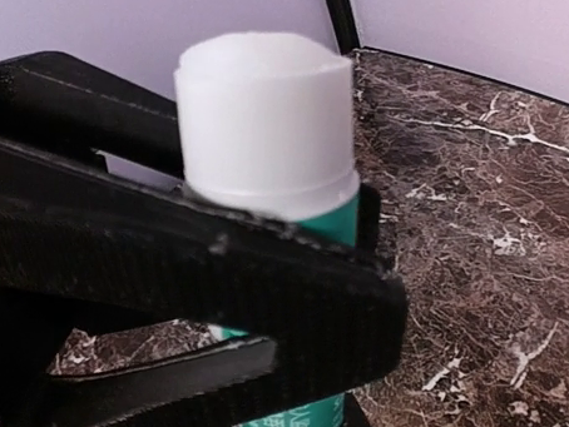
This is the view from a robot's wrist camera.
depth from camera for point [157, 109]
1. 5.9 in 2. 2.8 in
2

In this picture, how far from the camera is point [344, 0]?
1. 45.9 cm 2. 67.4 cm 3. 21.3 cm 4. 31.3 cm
2

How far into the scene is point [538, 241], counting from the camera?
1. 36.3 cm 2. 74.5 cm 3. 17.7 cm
1

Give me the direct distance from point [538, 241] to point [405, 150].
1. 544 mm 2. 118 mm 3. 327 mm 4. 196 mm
4

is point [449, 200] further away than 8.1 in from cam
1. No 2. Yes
2

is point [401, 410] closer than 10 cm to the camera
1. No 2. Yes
1

